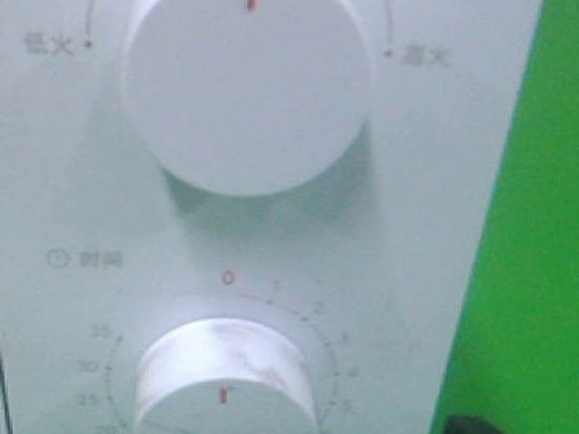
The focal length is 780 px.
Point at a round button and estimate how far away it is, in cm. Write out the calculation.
Pixel: (247, 55)
Edge pixels: (130, 119), (353, 7)
Size in the image = √((353 - 130)² + (119 - 7)²) = 250 px
Physical size ≈ 3.6 cm
Depth = focal length · physical size / size in the image = 780 · 3.6 / 250 = 11.2 cm
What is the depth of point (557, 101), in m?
0.580
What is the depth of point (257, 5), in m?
0.109
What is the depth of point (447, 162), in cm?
14.1
